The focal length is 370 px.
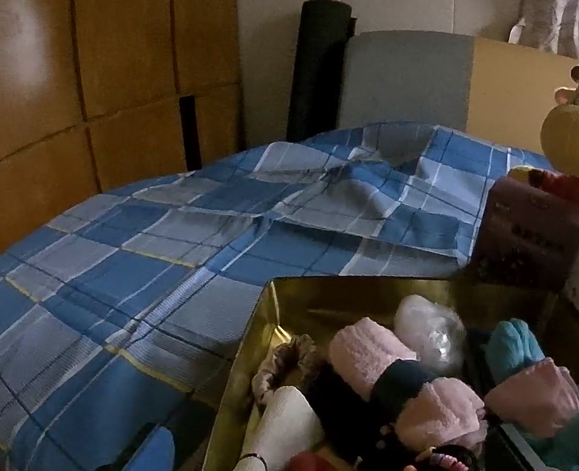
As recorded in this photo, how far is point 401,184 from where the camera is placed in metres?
0.640

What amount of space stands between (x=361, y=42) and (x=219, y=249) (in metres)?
0.883

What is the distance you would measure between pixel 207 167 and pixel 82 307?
0.506 meters

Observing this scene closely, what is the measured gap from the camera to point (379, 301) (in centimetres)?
32.7

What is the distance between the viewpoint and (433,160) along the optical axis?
682 mm

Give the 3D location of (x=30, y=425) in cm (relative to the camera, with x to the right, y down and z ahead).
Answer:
(-24.5, 15.3, 24.7)

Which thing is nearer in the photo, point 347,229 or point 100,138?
point 347,229

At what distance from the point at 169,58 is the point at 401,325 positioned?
44.97 inches

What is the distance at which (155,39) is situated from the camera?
100.0 centimetres

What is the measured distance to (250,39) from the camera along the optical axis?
1365 mm

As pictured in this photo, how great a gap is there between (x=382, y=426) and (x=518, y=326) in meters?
0.125

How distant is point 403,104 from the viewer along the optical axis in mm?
992

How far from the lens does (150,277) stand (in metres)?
0.450

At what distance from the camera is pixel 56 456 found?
22.0cm

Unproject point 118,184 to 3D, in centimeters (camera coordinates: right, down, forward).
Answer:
(-49.4, -16.7, 99.9)

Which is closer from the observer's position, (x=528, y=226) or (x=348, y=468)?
(x=348, y=468)

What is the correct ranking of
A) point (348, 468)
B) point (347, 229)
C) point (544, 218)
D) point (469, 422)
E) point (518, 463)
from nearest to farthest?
1. point (518, 463)
2. point (469, 422)
3. point (348, 468)
4. point (544, 218)
5. point (347, 229)
